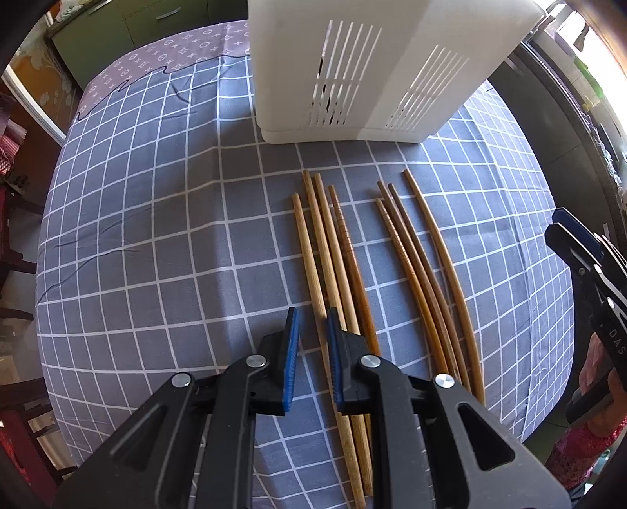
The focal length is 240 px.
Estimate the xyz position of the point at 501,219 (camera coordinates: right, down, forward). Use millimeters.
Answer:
(176, -34, 170)

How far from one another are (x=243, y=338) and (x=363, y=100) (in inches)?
6.00

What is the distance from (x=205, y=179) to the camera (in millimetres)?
141

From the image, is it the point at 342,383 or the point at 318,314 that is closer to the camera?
the point at 342,383

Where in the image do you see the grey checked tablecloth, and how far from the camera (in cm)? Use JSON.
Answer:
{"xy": [156, 234], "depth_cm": 13.1}

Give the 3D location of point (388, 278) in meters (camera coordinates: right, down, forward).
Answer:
(0.048, 0.014, 0.144)

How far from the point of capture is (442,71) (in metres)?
0.09

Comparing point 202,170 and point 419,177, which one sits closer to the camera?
point 202,170

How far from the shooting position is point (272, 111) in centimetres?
11.8

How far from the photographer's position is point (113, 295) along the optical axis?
119mm

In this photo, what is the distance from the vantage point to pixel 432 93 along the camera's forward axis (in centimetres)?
10.7

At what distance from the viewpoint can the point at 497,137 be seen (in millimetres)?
198

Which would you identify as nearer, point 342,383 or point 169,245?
point 342,383

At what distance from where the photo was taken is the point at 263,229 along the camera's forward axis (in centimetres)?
14.0

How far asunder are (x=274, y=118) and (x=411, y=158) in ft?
0.35

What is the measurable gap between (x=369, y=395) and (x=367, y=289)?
0.259ft

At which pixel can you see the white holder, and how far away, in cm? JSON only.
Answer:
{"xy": [352, 58], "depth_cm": 8.3}

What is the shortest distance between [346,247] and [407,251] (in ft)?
0.14

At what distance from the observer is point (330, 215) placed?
5.76 inches
